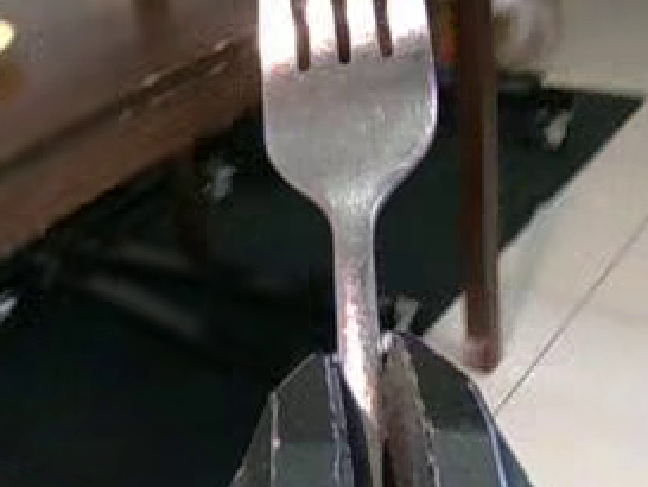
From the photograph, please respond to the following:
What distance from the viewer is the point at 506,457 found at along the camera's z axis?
83 mm

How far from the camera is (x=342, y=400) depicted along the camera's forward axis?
0.092 meters

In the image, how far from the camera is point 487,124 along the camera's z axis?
3.681 ft

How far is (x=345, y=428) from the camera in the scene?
86mm

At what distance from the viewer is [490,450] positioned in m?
0.083

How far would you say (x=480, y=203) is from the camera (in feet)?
3.846

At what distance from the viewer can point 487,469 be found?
81mm
